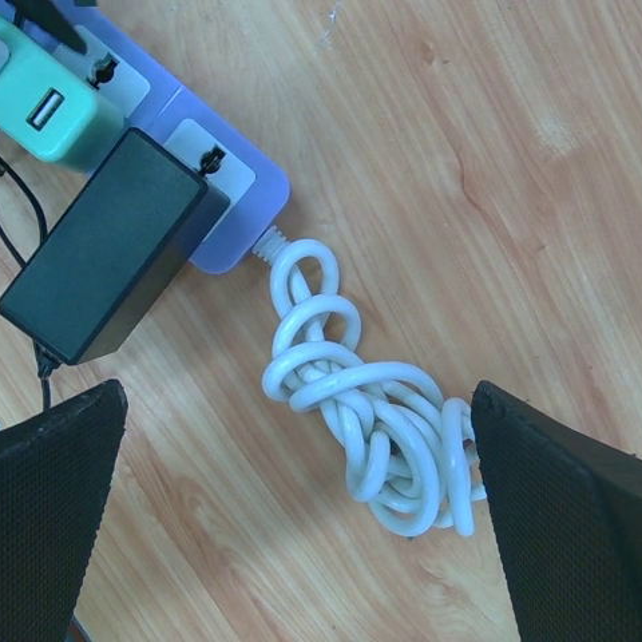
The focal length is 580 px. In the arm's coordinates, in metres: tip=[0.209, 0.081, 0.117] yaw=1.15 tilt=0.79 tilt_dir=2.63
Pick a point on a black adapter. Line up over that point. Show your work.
Black adapter: pixel (146, 210)
Where the gripper would land: (288, 355)
Error right in the picture ≈ -0.043 m
Error up in the picture ≈ 0.049 m
Picture right, in the arm's axes = (cos(yaw), sin(yaw)) = (cos(1.15), sin(1.15)) = (0.408, 0.913)
Picture up, in the arm's axes = (-sin(yaw), cos(yaw)) = (-0.913, 0.408)
Move = error right * picture right + error up * picture up = -0.043 * (0.408, 0.913) + 0.049 * (-0.913, 0.408) = (-0.062, -0.019) m
New position = tip + move = (0.209, 0.081) + (-0.062, -0.019) = (0.147, 0.062) m
Distance to move = sqrt((-0.062)^2 + (-0.019)^2) = 0.065 m
Already lined up (within 0.02 m)? 0.065 >= 0.02, so no
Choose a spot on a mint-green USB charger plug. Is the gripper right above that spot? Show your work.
Mint-green USB charger plug: pixel (43, 106)
Where the gripper would land: (288, 355)
Error right in the picture ≈ -0.070 m
Error up in the picture ≈ 0.078 m
Picture right, in the arm's axes = (cos(yaw), sin(yaw)) = (cos(1.15), sin(1.15)) = (0.408, 0.913)
Picture up, in the arm's axes = (-sin(yaw), cos(yaw)) = (-0.913, 0.408)
Move = error right * picture right + error up * picture up = -0.070 * (0.408, 0.913) + 0.078 * (-0.913, 0.408) = (-0.100, -0.032) m
New position = tip + move = (0.209, 0.081) + (-0.100, -0.032) = (0.109, 0.049) m
Distance to move = sqrt((-0.100)^2 + (-0.032)^2) = 0.105 m
Lined up (within 0.02 m)? 0.105 >= 0.02, so no
